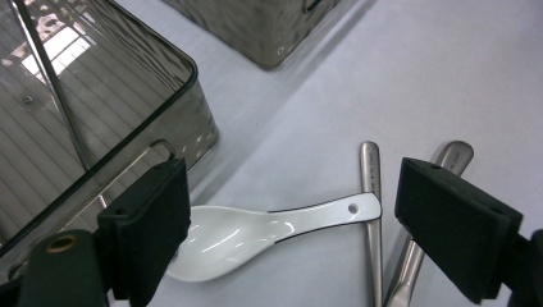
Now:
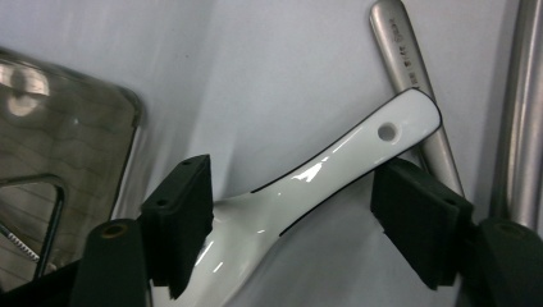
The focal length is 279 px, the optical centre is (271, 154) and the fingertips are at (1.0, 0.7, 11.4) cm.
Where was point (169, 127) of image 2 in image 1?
[228, 156]
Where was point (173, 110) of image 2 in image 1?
[235, 148]
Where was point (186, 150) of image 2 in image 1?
[232, 174]
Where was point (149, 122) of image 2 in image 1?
[217, 148]
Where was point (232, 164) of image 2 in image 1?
[258, 193]
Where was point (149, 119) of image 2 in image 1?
[218, 147]
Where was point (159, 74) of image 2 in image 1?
[236, 125]
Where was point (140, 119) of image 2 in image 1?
[213, 145]
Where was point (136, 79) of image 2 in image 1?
[221, 122]
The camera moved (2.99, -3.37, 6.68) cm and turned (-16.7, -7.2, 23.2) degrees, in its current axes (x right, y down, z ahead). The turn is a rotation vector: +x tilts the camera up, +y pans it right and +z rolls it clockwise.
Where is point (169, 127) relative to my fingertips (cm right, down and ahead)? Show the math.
In image 1: (228, 156)
Lens distortion: small
Corrected for the turn = (228, 156) rotated by (16.7, 7.2, -23.2) degrees = (250, 86)
Parallax in x = 250 - 169 = 81 px
Pixels from centre = 250 - 271 = -21 px
Depth = (focal length · move right - pixels from centre · move ahead) / parallax = (279 · 2.99 - (-21) · 6.68) / 81 = (834.21 - (-140.28)) / 81 = 974.49 / 81 = 12.0 cm
Right of the camera = (x - centre x) · depth / focal length = (169 - 271) · 12.0 / 279 = -4.4 cm
Down from the camera = (y - centre y) · depth / focal length = (127 - 154) · 12.0 / 279 = -1.2 cm
Offset = (right, down, depth) - fingertips = (-4.4, -1.2, 12.0) - (1.0, 0.7, 11.4) = (-5.4, -1.9, 0.6) cm
Between the fingers? no
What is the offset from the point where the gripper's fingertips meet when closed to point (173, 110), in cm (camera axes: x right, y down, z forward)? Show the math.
In image 1: (235, 148)
Lens distortion: small
Corrected for the turn = (235, 148) rotated by (16.7, 7.2, -23.2) degrees = (253, 75)
Parallax in x = 253 - 173 = 80 px
Pixels from centre = 253 - 271 = -18 px
Depth = (focal length · move right - pixels from centre · move ahead) / parallax = (279 · 2.99 - (-18) · 6.68) / 80 = (834.21 - (-120.24)) / 80 = 954.45 / 80 = 11.9 cm
Right of the camera = (x - centre x) · depth / focal length = (173 - 271) · 11.9 / 279 = -4.2 cm
Down from the camera = (y - centre y) · depth / focal length = (110 - 154) · 11.9 / 279 = -1.9 cm
Offset = (right, down, depth) - fingertips = (-4.2, -1.9, 11.9) - (1.0, 0.7, 11.4) = (-5.2, -2.6, 0.5) cm
Between the fingers? no
